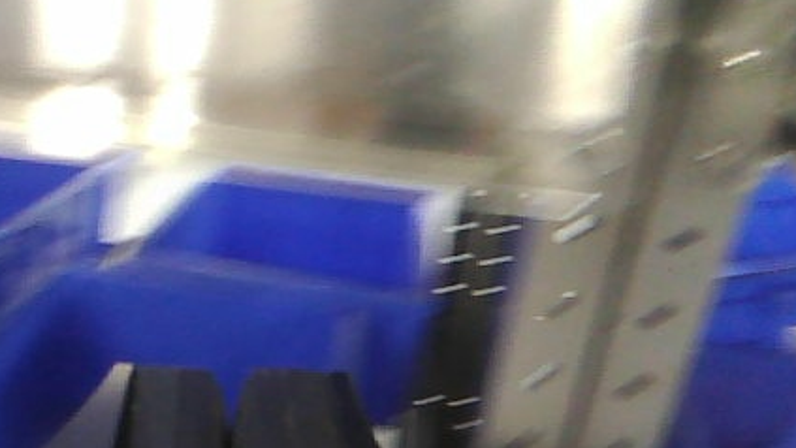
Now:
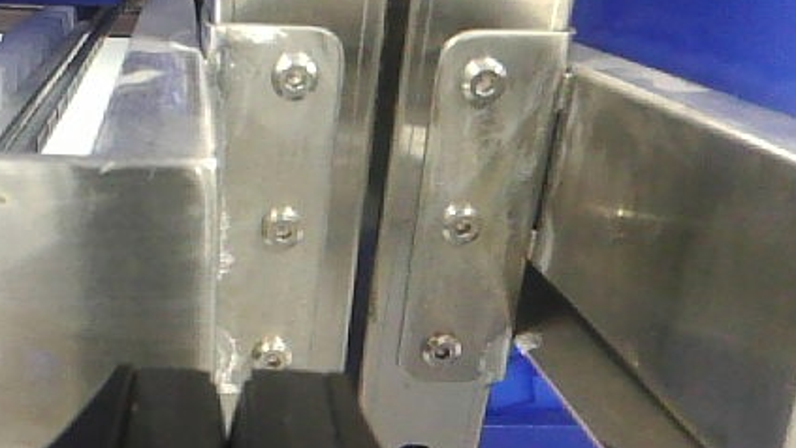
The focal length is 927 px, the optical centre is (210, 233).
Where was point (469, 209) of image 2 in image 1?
[729, 64]
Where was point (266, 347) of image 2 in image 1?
[563, 165]
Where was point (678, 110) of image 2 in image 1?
out of view
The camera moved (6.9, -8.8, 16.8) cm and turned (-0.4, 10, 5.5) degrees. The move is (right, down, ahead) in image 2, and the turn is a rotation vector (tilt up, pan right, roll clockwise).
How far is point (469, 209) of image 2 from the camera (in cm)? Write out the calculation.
Match in image 1: (729, 64)
Lens distortion: small
Corrected for the turn = (729, 64) rotated by (0.4, -10, -5.5) degrees = (517, 32)
Parallax in y = 32 - 209 = -177 px
Pixels from centre = 32 - 233 = -201 px
Depth = (focal length * move down - pixels from centre * move ahead) / parallax = (927 * (-8.8) - (-201) * 16.8) / (-177) = (-8157.6 - (-3376.8)) / (-177) = -4780.8 / (-177) = 27.0 cm
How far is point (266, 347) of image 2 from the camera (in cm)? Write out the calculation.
Match in image 1: (563, 165)
Lens distortion: small
Corrected for the turn = (563, 165) rotated by (0.4, -10, -5.5) degrees = (380, 137)
Parallax in y = 137 - 347 = -210 px
Pixels from centre = 137 - 233 = -96 px
Depth = (focal length * move down - pixels from centre * move ahead) / parallax = (927 * (-8.8) - (-96) * 16.8) / (-210) = (-8157.6 - (-1612.8)) / (-210) = -6544.8 / (-210) = 31.2 cm
